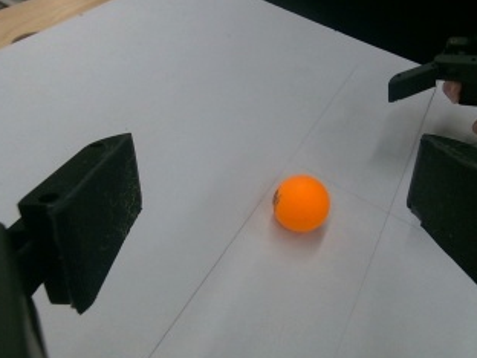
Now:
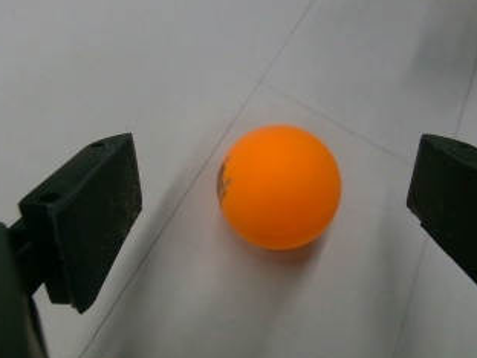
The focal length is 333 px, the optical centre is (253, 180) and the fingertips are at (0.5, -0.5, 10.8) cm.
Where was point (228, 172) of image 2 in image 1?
[280, 192]
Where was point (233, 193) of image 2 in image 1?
[282, 201]
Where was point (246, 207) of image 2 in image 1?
[288, 205]
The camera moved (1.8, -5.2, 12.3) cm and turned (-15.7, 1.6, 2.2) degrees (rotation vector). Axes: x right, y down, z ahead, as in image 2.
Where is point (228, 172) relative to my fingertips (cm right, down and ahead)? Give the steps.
Match in image 1: (280, 192)
Lens distortion: small
Corrected for the turn = (280, 192) rotated by (15.7, -1.6, -2.2) degrees = (270, 98)
Disparity in y = 98 − 172 = -74 px
Pixels from centre = 98 − 180 = -82 px
Depth = (focal length × move down − pixels from centre × move ahead) ÷ disparity = (333 × (-5.2) − (-82) × 12.3) ÷ (-74) = (-1731.6 − (-1008.6)) ÷ (-74) = -723 ÷ (-74) = 9.8 cm
Right of the camera = (x − centre x) × depth ÷ focal length = (228 − 253) × 9.8 ÷ 333 = -0.7 cm
Down from the camera = (y − centre y) × depth ÷ focal length = (172 − 180) × 9.8 ÷ 333 = -0.2 cm
From the fingertips = (right, down, depth) − fingertips = (-0.7, -0.2, 9.8) − (0.5, -0.5, 10.8) = (-1.2, 0.3, -1.0) cm
Between the fingers? yes
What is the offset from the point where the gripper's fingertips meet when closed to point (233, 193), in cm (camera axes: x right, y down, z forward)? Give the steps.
Match in image 1: (282, 201)
Lens distortion: small
Corrected for the turn = (282, 201) rotated by (15.7, -1.6, -2.2) degrees = (272, 108)
Disparity in y = 108 − 193 = -85 px
Pixels from centre = 108 − 180 = -72 px
Depth = (focal length × move down − pixels from centre × move ahead) ÷ disparity = (333 × (-5.2) − (-72) × 12.3) ÷ (-85) = (-1731.6 − (-885.6)) ÷ (-85) = -846 ÷ (-85) = 10.0 cm
Right of the camera = (x − centre x) × depth ÷ focal length = (233 − 253) × 10.0 ÷ 333 = -0.6 cm
Down from the camera = (y − centre y) × depth ÷ focal length = (193 − 180) × 10.0 ÷ 333 = 0.4 cm
From the fingertips = (right, down, depth) − fingertips = (-0.6, 0.4, 10.0) − (0.5, -0.5, 10.8) = (-1.1, 0.9, -0.8) cm
Between the fingers? yes
